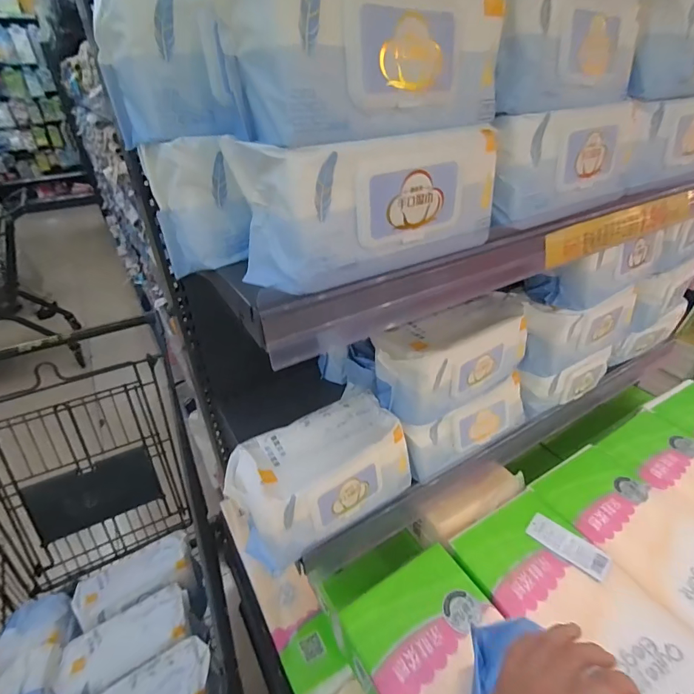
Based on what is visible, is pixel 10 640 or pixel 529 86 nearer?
pixel 529 86

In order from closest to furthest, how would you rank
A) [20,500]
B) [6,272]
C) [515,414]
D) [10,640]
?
[515,414]
[10,640]
[20,500]
[6,272]

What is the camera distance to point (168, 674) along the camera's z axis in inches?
25.98

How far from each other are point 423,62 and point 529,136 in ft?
0.453

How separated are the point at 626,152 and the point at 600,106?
70 mm

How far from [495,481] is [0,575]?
104.0 centimetres

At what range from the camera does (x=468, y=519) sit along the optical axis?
554 millimetres

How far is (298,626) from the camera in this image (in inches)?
24.38

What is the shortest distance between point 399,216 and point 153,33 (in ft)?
0.696

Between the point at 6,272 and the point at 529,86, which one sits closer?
the point at 529,86

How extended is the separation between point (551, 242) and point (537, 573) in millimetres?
390

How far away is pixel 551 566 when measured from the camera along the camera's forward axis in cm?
49.7

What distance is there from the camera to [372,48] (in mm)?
253

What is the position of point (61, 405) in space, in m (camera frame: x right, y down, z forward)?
(-0.660, 0.135, 0.934)

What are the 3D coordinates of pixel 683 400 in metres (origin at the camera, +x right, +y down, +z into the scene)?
(0.608, 0.096, 0.728)

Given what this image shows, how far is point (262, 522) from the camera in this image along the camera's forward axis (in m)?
0.428

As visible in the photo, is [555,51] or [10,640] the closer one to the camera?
[555,51]

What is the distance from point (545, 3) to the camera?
323 mm

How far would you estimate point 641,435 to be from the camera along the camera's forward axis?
64.3 cm

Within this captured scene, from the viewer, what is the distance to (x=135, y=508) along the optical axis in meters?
1.042

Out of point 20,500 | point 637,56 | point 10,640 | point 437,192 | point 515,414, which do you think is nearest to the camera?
point 437,192

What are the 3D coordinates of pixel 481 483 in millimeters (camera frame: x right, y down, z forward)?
(199, 201, 595)

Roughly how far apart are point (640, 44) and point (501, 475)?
1.768 ft
